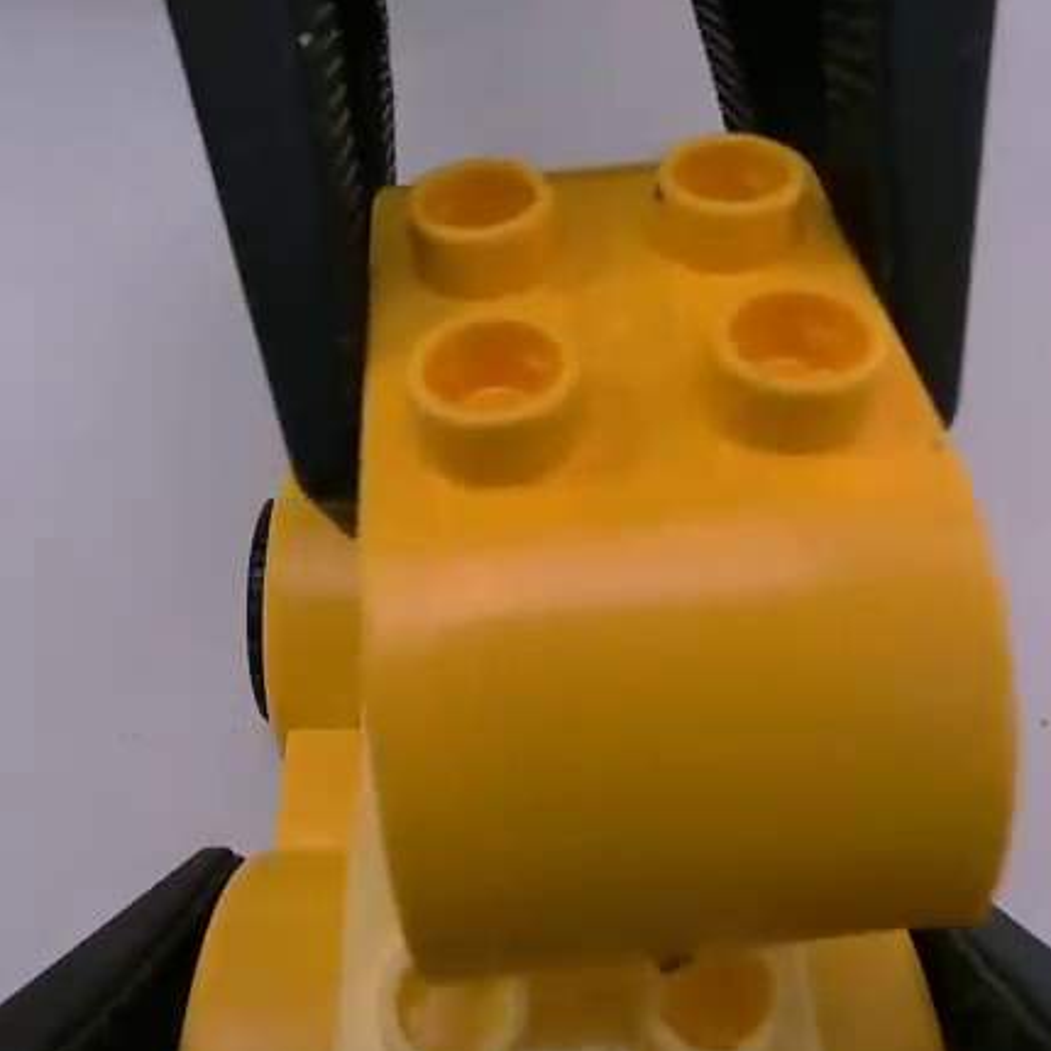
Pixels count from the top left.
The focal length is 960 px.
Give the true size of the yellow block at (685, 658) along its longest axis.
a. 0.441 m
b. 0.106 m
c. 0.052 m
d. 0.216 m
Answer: c
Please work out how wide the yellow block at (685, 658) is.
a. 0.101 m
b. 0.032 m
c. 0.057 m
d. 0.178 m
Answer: b
